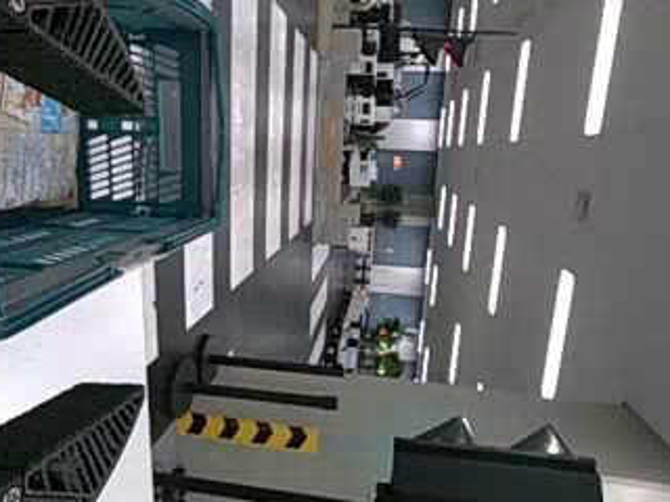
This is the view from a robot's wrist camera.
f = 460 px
> What is the distance between the camera and the packaged goods at pixel (28, 162)?
It's roughly 1.1 feet from the lens.
> Roughly how far is point (202, 377) from the packaged goods at pixel (28, 162) in the actual scene?
They're about 8.7 feet apart.
> Determine whether point (327, 160) is positioned at a distance of less than 9 feet from the camera. Return a boolean.
False
> What distance is point (202, 377) from the camera at?
9.1 feet.
